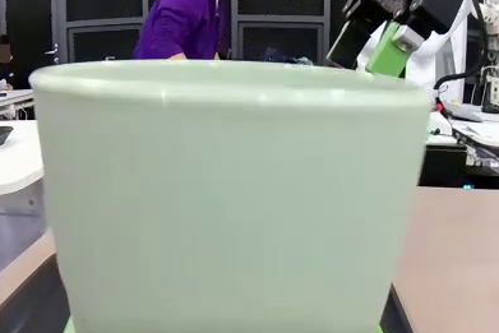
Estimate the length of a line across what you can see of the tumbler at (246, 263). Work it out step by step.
Real span ~ 6.5 cm
Endpoints: (57, 260), (394, 266)
Span in pixels = sqrt((394 - 57)**2 + (266 - 260)**2) = 337 px
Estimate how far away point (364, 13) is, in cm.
36.8
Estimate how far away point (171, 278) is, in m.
0.072
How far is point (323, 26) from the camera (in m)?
4.203
